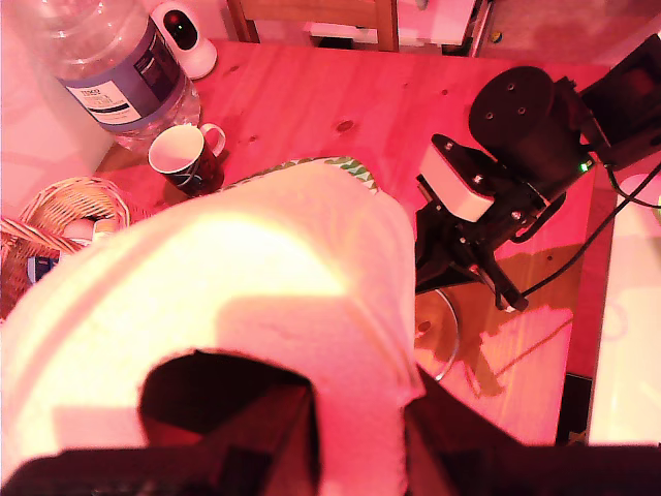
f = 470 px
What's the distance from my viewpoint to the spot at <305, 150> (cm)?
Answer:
Roughly 70.0 centimetres.
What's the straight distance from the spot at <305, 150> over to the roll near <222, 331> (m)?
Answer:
Looks like 0.620 metres.
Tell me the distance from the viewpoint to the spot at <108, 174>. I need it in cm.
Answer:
Maybe 76.4 centimetres.
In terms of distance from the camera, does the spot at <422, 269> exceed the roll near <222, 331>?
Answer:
yes
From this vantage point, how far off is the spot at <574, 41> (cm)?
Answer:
I'd estimate 158.2 centimetres.
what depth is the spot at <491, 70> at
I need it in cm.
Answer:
Depth: 69.2 centimetres.
